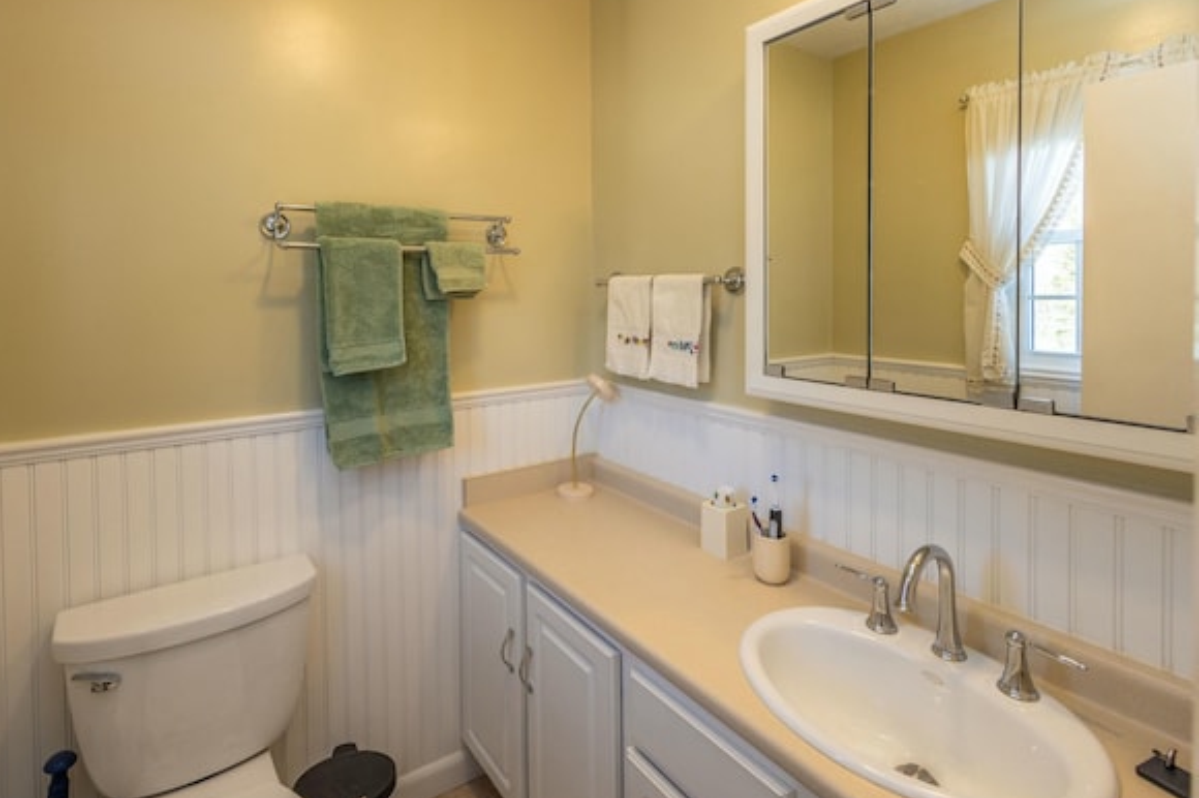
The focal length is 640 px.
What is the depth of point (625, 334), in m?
1.83
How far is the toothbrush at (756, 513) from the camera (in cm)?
153.0
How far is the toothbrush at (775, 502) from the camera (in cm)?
140.4
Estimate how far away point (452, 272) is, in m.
1.69
